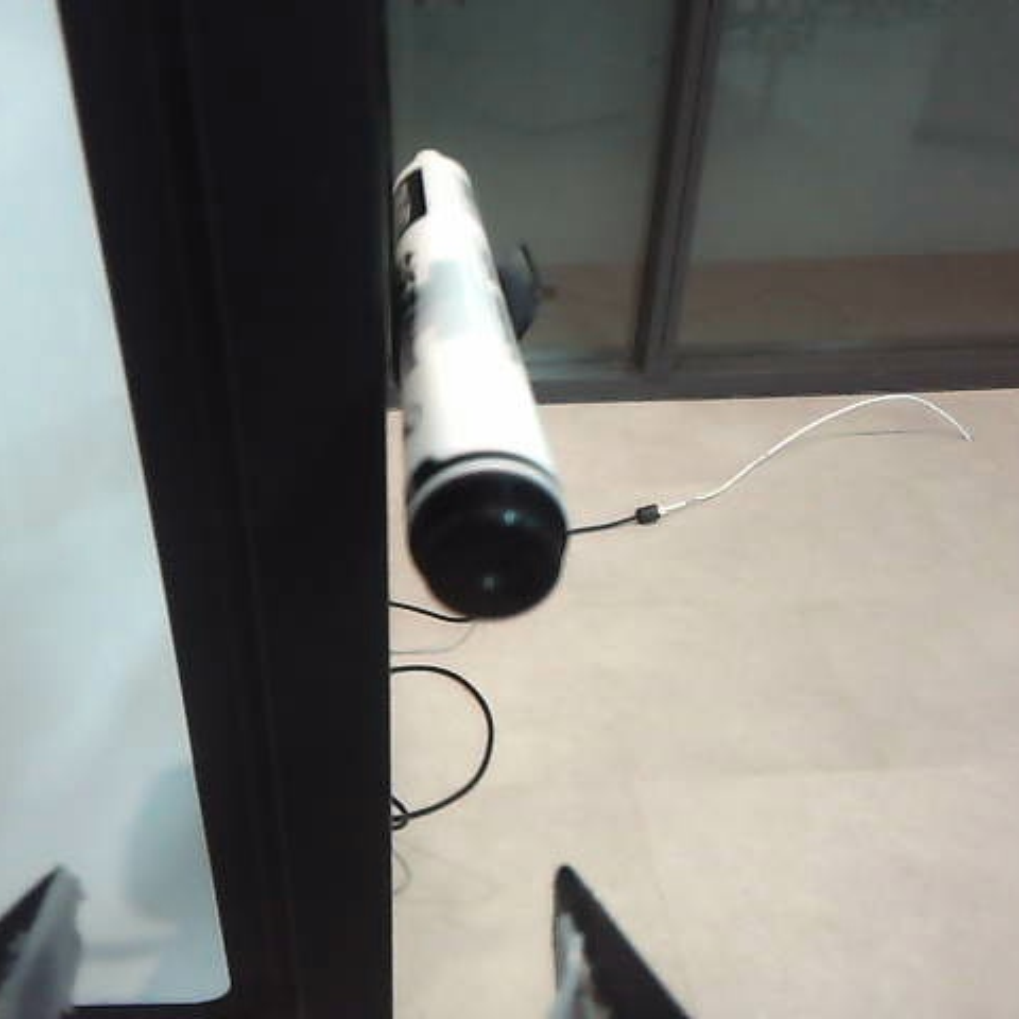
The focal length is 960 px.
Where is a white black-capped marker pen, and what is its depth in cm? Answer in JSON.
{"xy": [468, 406], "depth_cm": 9.6}
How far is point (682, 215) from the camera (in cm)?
167.8
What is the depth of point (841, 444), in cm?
174.1
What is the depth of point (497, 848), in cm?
105.4
